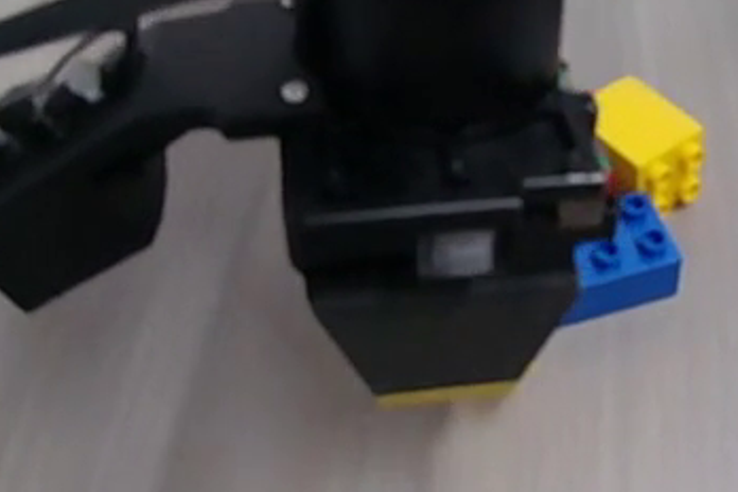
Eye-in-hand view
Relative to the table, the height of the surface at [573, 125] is 0.119 m.
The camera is 0.238 m above the table.
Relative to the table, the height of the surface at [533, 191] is 0.118 m.
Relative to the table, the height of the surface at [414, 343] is 0.075 m.
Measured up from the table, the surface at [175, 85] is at 0.133 m.
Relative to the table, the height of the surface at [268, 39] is 0.131 m.
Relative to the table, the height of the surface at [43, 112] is 0.136 m.
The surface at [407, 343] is 0.076 m above the table.
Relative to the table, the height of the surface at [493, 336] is 0.071 m.
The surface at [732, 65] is 0.000 m above the table.
